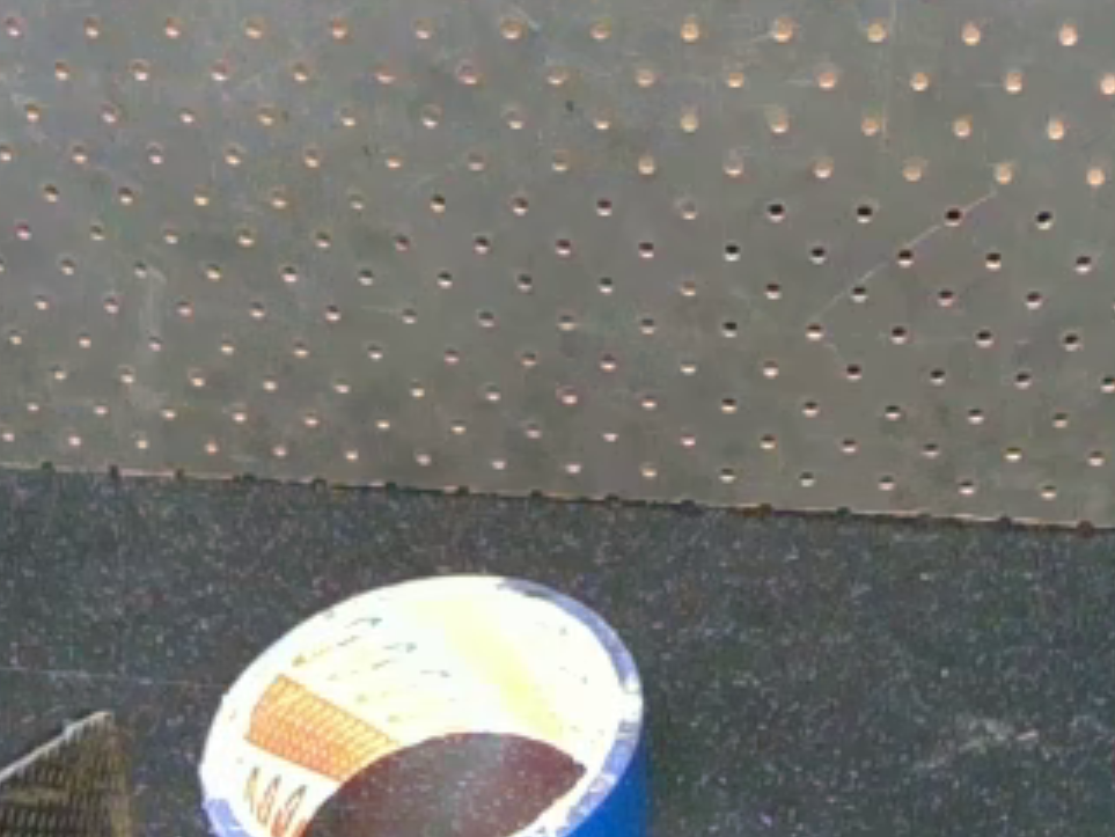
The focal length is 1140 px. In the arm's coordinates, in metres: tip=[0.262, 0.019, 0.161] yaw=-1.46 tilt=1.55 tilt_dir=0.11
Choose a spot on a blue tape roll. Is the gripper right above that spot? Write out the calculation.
Blue tape roll: pixel (428, 790)
Going straight down, the gripper lands: below the image
Offset right in the image ≈ -0.061 m
Offset up in the image ≈ 0.120 m
Image right, in the arm's axes = (cos(yaw), sin(yaw)) = (cos(-1.46), sin(-1.46)) = (0.111, -0.994)
Image up, in the arm's axes = (-sin(yaw), cos(yaw)) = (0.994, 0.111)
Move = offset right · image right + offset up · image up = -0.061 · (0.111, -0.994) + 0.120 · (0.994, 0.111) = (0.113, 0.074) m
Target = tip + move = (0.262, 0.019) + (0.113, 0.074) = (0.375, 0.093) m
Distance to move = √(0.113² + 0.074²) = 0.135 m
Lined up (within 0.02 m)? 0.135 ≥ 0.02, so no
